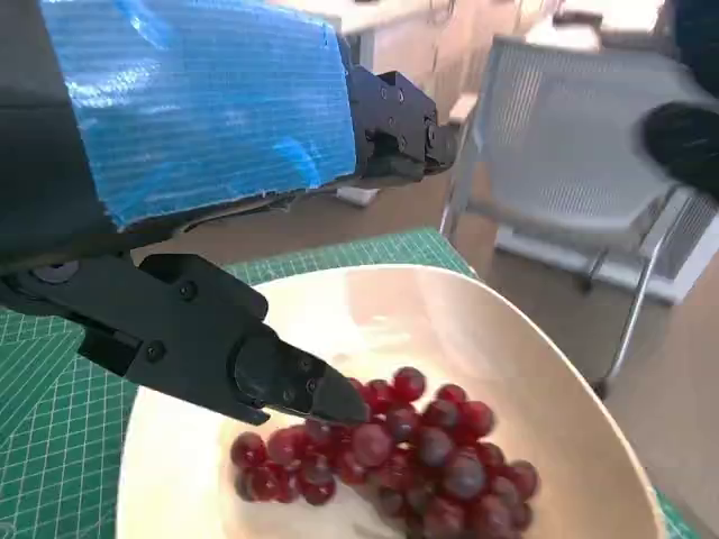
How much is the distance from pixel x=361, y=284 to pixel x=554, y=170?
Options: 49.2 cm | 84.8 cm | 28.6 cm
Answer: 84.8 cm
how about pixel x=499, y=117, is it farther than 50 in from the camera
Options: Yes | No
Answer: No
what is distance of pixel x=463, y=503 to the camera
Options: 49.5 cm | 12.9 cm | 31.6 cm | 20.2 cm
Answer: 20.2 cm
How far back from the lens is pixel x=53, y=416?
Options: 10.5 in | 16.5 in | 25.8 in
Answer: 10.5 in
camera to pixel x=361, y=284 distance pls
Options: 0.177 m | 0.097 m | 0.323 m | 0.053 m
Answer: 0.323 m
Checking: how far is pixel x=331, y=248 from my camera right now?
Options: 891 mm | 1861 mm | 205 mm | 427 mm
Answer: 427 mm
